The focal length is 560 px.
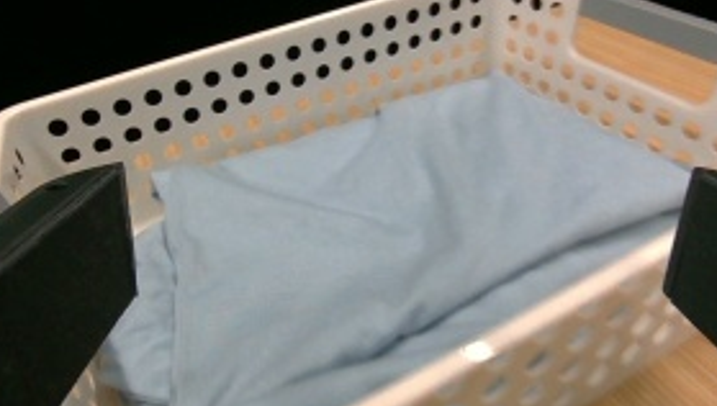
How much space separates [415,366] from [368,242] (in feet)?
0.184

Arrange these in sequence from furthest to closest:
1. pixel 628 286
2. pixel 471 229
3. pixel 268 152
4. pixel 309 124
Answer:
pixel 309 124 > pixel 268 152 > pixel 471 229 > pixel 628 286

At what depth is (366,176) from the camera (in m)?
0.256

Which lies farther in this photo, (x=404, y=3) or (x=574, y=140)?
(x=404, y=3)

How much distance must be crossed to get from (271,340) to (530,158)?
0.130 m

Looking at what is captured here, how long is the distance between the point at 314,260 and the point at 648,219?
5.21 inches

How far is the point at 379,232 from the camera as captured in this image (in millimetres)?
223

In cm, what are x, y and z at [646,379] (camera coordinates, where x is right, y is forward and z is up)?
(10.3, 20.7, -6.2)

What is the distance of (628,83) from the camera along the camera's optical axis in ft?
0.914

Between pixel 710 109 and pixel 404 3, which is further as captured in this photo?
pixel 404 3

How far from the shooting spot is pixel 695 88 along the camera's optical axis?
352mm

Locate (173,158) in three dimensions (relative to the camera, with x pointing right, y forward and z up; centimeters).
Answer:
(-9.6, 28.5, 2.3)

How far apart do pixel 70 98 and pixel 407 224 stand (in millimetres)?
163

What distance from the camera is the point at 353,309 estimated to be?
19.6 cm

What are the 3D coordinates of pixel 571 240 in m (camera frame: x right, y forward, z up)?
(0.076, 0.203, -0.013)

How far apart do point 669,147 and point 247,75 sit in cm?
21.0

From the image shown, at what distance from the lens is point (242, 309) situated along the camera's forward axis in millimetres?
206

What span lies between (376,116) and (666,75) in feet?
0.677

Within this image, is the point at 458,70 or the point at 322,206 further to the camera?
the point at 458,70

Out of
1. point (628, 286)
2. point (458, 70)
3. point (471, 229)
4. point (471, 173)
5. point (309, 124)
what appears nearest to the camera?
point (628, 286)

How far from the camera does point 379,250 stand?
0.714 ft

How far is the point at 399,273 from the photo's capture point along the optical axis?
0.206 m

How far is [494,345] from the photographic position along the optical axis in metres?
0.128
